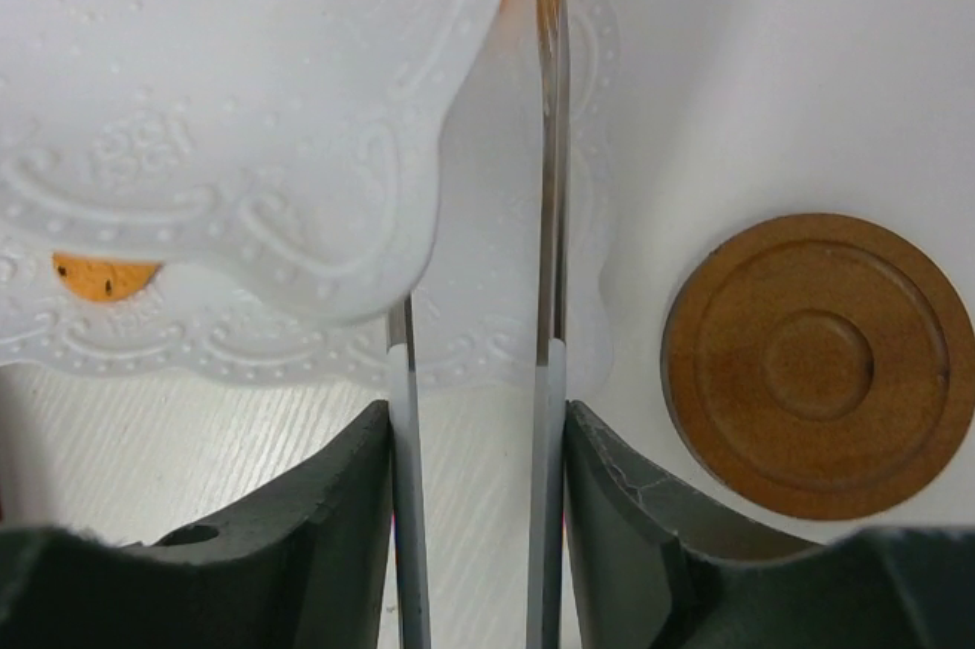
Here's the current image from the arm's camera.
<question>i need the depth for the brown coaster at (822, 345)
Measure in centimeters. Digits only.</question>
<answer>22.9</answer>
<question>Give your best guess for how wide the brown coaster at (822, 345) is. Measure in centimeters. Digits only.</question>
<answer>10.8</answer>
